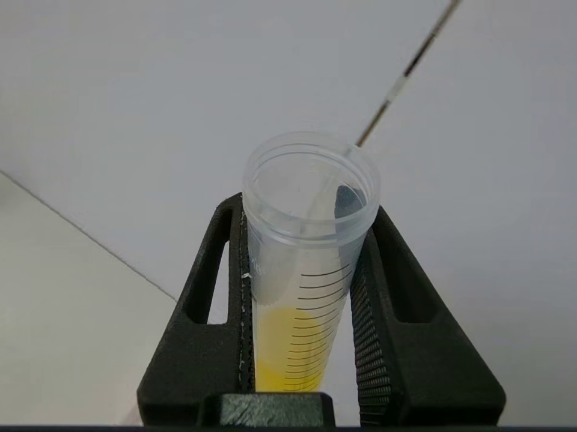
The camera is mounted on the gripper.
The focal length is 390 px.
### How far away from the viewer does point (137,231) sit?
about 44.2 centimetres

### For point (73,146) and the tube at (300,300), which is farther from the camera?
point (73,146)

### From the camera's viewpoint, is point (387,379) closer in than point (537,287)? Return a boolean.
true

### Can you tell how far point (500,246) is from the camera?
about 30.1 centimetres

### How much deeper does point (508,303) sit in the image than point (371,23)?
about 5.3 centimetres

### How far are the tube at (300,300) and point (500,246) from each other?
about 24.6 centimetres

